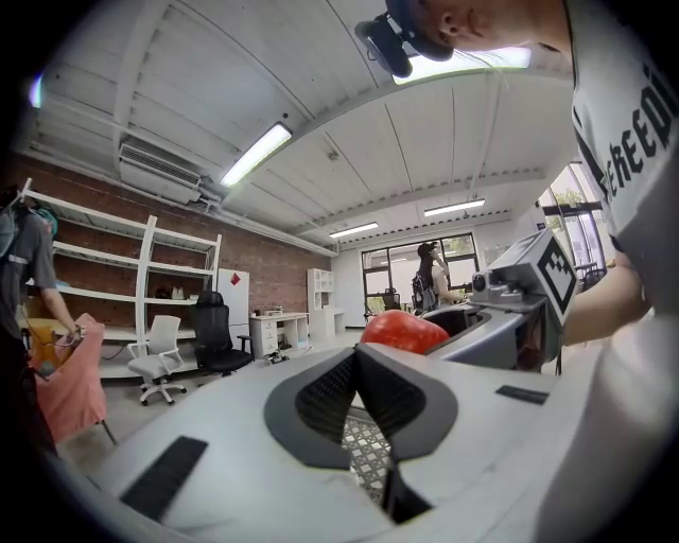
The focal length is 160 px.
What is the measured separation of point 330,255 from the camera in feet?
15.255

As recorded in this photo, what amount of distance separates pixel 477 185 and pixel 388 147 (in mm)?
1651

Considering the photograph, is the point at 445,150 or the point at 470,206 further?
the point at 470,206

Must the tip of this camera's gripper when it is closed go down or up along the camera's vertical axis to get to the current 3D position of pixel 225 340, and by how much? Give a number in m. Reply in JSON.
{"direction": "down", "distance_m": 0.790}

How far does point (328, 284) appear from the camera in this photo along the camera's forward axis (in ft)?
14.635

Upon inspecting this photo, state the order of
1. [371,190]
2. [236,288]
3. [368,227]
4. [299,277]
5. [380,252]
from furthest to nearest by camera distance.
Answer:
[380,252] → [299,277] → [368,227] → [371,190] → [236,288]

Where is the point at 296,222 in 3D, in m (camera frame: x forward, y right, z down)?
(3.386, -1.172, -1.010)

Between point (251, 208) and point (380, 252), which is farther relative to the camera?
point (380, 252)

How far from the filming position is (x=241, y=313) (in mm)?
2019

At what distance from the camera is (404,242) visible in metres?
4.212

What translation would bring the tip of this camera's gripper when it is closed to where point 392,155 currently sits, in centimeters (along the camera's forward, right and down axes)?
(163.2, 53.3, -147.3)

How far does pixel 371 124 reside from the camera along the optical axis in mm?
1319

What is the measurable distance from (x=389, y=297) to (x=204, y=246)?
4.004 m

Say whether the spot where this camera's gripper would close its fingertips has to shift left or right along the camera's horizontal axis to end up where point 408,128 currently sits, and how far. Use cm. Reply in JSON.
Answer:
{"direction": "right", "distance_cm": 63.7}

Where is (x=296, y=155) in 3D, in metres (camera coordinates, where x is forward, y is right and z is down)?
(1.668, -0.645, -1.375)

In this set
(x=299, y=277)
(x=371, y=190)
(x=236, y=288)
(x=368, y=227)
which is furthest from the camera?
(x=299, y=277)

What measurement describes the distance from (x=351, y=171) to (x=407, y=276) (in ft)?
9.922

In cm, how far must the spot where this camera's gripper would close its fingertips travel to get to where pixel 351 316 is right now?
452.1

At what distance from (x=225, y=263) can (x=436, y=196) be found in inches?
146.33

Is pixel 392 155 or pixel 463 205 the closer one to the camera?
pixel 392 155

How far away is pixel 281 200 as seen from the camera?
2565 millimetres

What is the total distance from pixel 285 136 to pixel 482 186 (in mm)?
2838

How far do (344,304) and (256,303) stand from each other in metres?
2.487

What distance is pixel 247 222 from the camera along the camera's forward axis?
249.5 cm

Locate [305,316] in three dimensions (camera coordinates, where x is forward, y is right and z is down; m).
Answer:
(3.155, -0.912, 1.023)

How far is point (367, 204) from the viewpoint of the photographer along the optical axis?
9.377ft

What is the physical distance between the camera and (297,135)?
4.225 ft
